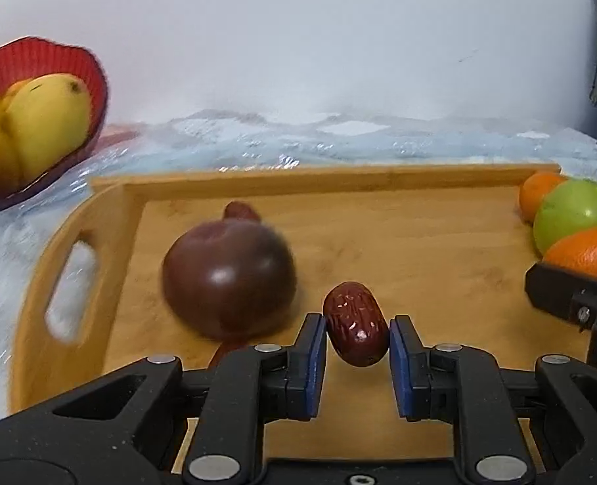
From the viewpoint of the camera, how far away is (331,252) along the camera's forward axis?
0.30 m

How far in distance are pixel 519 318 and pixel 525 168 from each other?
18.1 centimetres

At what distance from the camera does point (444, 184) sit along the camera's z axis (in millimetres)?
371

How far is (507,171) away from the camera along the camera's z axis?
0.37 m

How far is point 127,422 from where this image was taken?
2.89 inches

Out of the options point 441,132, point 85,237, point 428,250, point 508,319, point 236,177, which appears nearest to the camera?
point 508,319

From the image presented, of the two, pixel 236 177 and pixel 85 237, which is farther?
pixel 236 177

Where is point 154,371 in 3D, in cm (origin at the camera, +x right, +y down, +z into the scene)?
(-3.0, 2.6, 9.4)

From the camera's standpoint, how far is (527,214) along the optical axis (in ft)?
1.05

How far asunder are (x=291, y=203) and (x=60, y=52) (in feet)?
1.05

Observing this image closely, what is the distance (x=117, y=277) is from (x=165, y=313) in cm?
4.2

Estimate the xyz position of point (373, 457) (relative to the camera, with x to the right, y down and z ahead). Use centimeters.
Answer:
(2.7, 8.6, 18.0)

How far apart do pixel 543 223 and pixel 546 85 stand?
1.736 feet

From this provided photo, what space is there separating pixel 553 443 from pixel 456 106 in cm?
67.8

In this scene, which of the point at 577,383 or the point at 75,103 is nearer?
the point at 577,383

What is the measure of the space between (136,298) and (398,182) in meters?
0.21

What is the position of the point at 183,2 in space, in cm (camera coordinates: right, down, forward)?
(-15.4, -30.0, 56.1)

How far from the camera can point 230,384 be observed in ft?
0.29

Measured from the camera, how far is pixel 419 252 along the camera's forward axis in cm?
29.9

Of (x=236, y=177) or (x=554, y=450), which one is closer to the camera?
(x=554, y=450)

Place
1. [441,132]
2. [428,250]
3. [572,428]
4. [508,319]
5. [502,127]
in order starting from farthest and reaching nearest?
[502,127] > [441,132] > [428,250] > [508,319] > [572,428]

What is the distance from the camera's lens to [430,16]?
60.6 cm

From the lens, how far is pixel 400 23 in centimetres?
60.8
